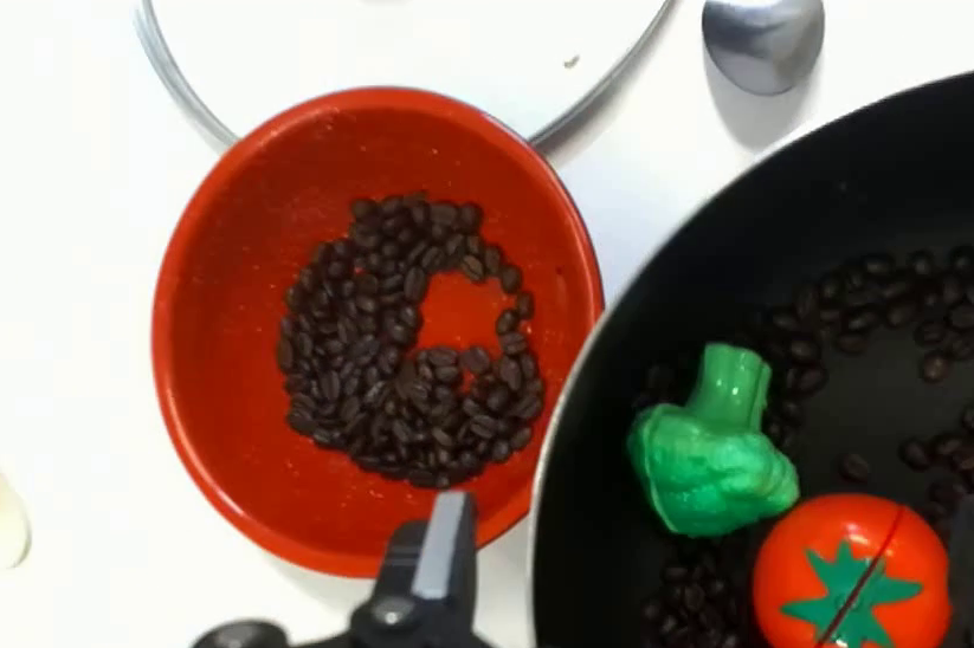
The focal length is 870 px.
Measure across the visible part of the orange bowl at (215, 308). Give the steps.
True size ≈ 16.3 cm
Opposite edges: (281, 558), (451, 99)
Size in the image = √((451 − 281)² + (558 − 99)²) = 489 px
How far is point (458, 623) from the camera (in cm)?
11.4
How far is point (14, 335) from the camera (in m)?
0.397
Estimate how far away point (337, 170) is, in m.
0.319
